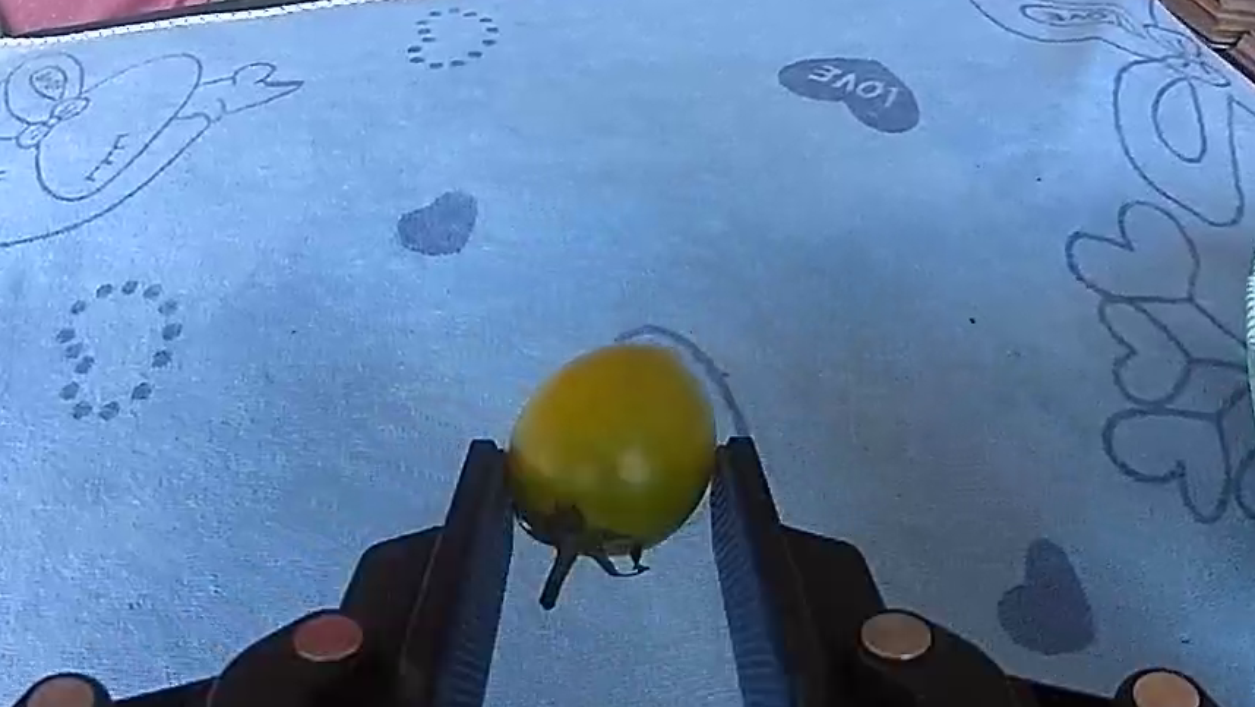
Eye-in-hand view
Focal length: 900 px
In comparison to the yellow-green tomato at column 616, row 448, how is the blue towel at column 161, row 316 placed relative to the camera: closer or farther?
farther

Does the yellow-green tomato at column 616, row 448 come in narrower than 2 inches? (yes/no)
yes

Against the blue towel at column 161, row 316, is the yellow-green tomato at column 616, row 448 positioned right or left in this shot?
right

